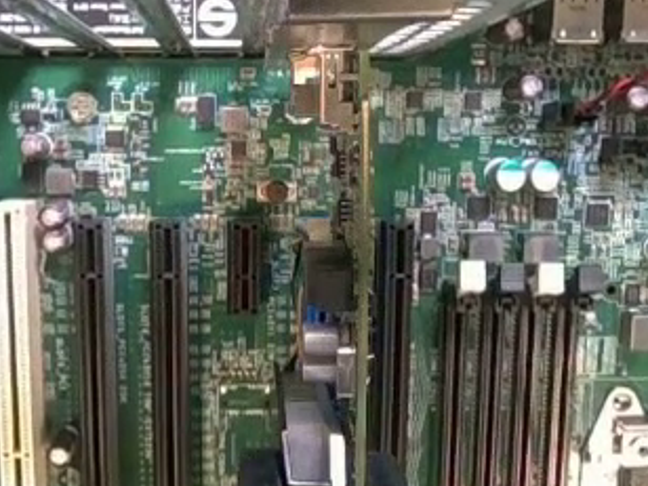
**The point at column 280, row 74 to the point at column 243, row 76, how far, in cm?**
1.0

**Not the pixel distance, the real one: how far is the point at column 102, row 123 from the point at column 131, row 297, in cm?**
4.8

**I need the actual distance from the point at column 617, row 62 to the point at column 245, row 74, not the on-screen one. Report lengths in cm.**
10.1

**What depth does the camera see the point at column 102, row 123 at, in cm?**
22.0

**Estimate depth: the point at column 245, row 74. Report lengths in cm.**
22.3

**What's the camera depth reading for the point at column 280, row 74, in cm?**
22.4

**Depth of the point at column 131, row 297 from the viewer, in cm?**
22.5

